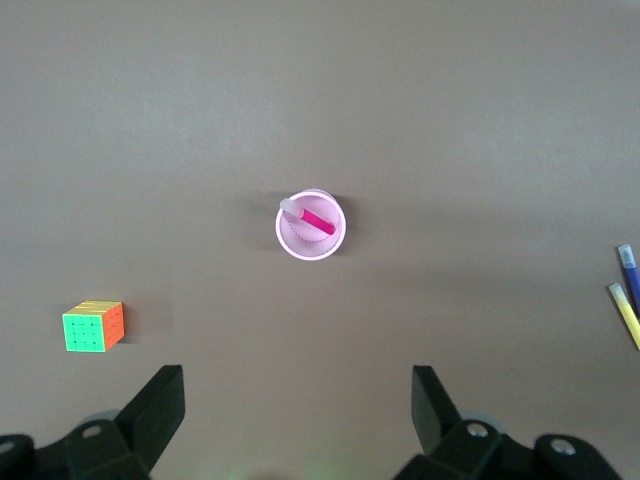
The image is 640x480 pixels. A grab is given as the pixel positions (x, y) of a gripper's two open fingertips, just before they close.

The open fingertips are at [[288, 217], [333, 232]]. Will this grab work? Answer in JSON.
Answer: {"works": false, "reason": "too_narrow"}

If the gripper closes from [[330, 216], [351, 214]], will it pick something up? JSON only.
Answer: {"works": true}

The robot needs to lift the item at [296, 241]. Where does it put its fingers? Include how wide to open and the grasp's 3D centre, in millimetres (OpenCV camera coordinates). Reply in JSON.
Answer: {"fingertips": [[304, 178], [312, 234]], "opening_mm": 74, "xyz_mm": [-19, -49, 515]}

